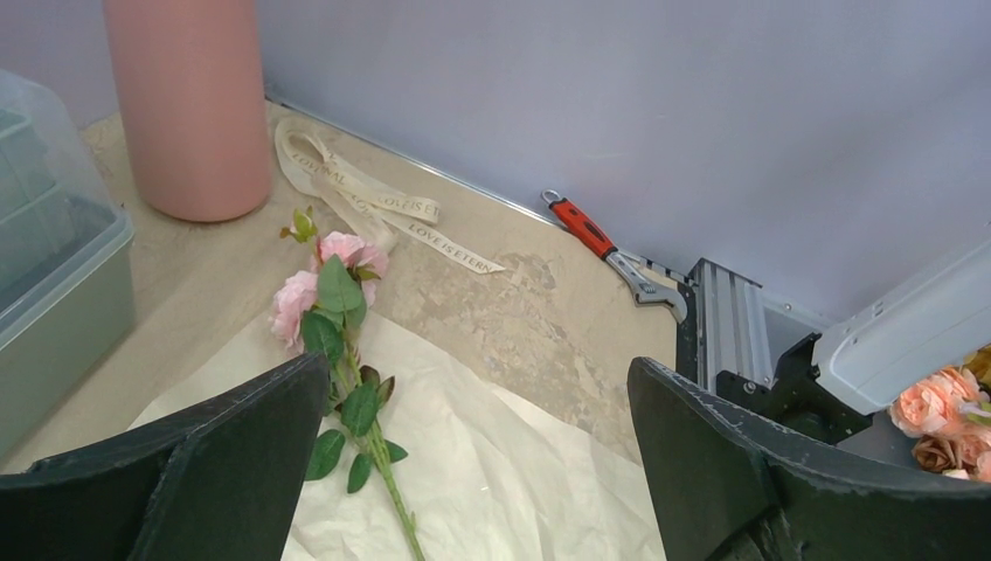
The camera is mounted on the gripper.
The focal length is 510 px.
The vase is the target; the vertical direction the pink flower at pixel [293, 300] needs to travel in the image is up.
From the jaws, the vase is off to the left as seen in the photo.
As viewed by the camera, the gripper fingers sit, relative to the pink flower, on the right.
